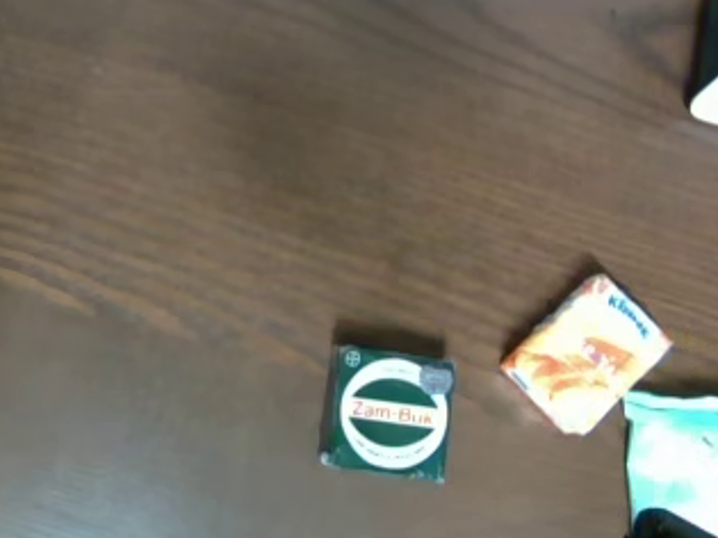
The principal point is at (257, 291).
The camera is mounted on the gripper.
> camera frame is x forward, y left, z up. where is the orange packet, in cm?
(38.9, -17.9, -3.0)
